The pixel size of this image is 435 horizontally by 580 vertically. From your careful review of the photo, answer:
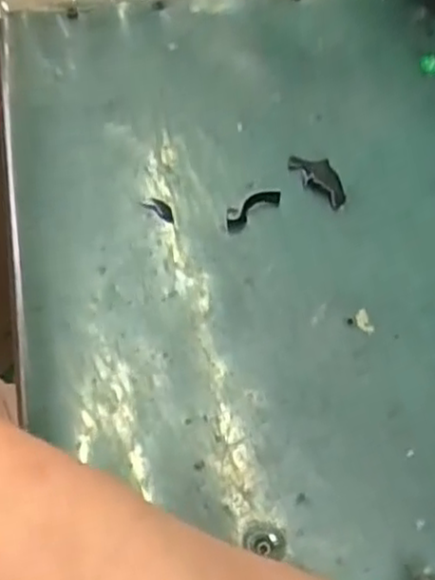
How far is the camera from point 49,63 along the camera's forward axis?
340mm

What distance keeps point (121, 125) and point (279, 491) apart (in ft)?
0.58

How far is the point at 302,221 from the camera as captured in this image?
0.32 metres

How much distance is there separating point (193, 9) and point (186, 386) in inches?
7.42

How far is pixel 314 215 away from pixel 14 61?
0.16 meters

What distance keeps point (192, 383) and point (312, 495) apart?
0.06 meters

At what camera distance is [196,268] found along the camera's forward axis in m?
0.31

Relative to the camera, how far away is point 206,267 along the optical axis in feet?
1.01

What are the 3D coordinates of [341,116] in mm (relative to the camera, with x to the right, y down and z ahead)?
(58, -81, 338)

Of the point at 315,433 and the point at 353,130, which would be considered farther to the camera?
the point at 353,130

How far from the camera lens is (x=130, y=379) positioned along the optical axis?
0.949 feet

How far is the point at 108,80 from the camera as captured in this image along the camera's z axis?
0.34 meters

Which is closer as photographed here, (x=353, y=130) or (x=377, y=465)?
(x=377, y=465)

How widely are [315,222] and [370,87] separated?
0.249 feet

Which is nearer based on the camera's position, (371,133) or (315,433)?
(315,433)

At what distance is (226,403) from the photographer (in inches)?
11.24

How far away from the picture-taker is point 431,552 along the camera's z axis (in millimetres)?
268

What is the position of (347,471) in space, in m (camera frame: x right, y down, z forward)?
(0.050, 0.070, 0.278)

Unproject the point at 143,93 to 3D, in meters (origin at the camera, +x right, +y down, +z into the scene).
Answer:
(-0.034, -0.092, 0.340)

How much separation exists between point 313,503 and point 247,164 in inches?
5.88

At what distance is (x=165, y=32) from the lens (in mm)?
350
